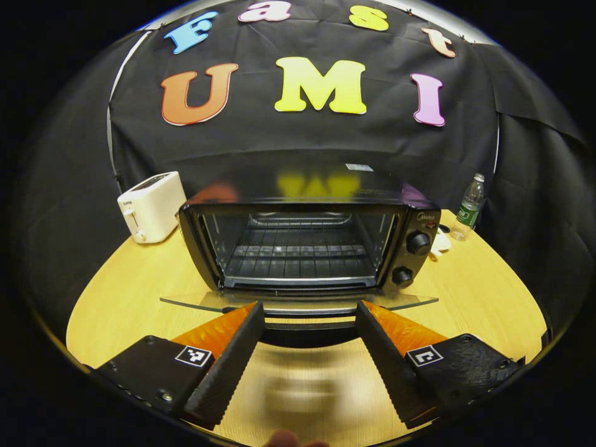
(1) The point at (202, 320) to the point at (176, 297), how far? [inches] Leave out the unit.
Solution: 3.2
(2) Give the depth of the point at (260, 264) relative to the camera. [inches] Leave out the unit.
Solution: 12.0
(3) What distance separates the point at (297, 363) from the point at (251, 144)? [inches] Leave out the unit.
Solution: 25.7
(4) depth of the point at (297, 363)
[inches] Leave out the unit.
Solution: 7.4
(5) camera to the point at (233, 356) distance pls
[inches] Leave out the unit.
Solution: 3.0
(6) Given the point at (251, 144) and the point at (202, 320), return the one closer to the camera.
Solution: point at (202, 320)
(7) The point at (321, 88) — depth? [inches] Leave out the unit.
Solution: 20.3
